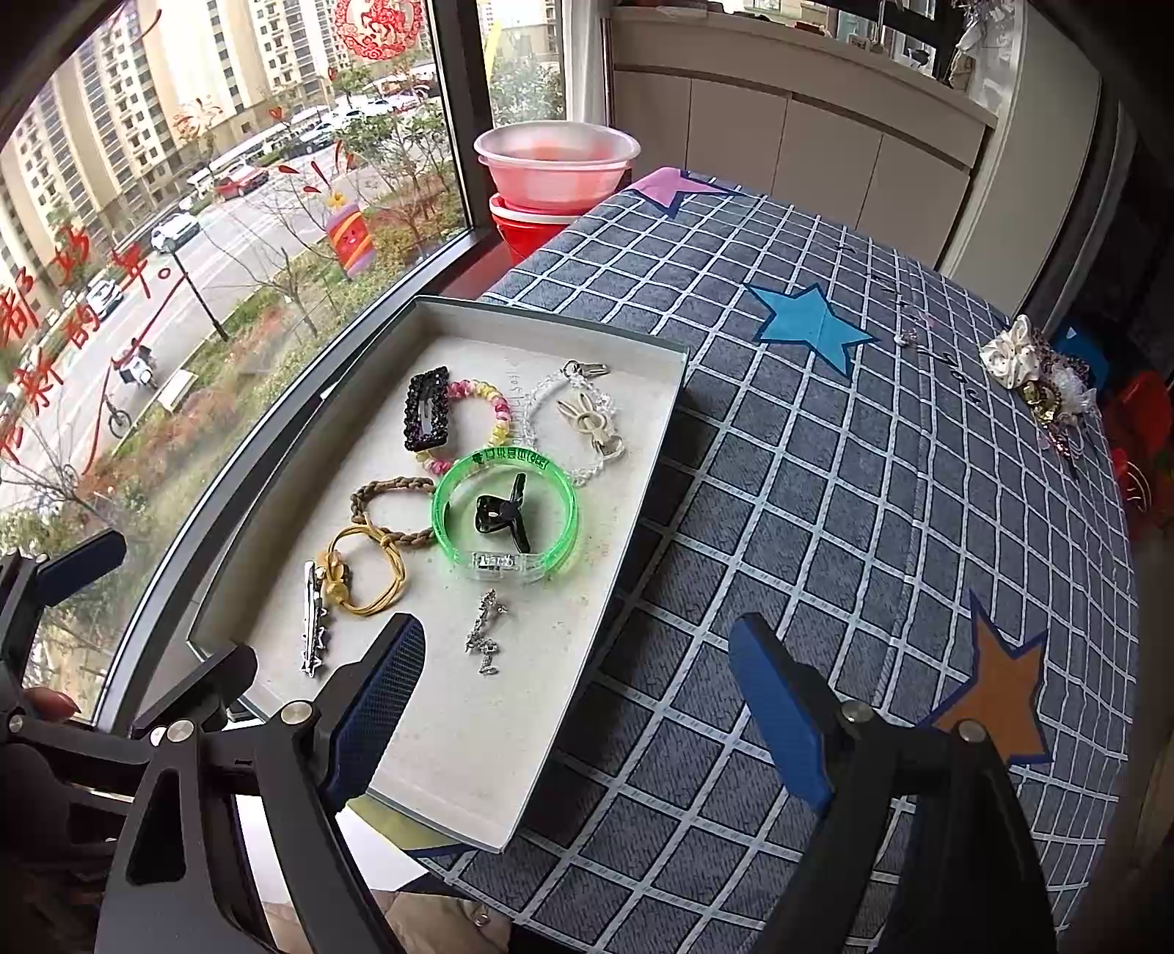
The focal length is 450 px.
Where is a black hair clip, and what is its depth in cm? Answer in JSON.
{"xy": [495, 514], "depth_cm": 22.8}
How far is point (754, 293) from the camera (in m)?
0.349
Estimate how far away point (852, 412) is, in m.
0.278
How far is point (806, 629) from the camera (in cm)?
20.9
